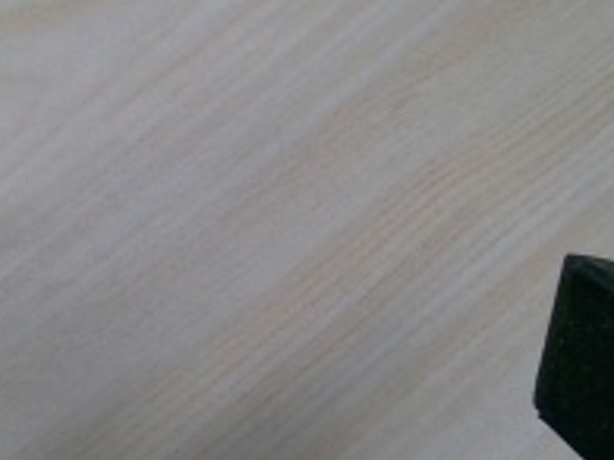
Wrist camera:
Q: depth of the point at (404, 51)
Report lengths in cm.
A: 17.9 centimetres
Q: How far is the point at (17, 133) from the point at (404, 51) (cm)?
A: 9.6 centimetres
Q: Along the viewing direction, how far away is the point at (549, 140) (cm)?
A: 17.8 centimetres
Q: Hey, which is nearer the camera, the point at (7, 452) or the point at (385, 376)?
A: The point at (7, 452)
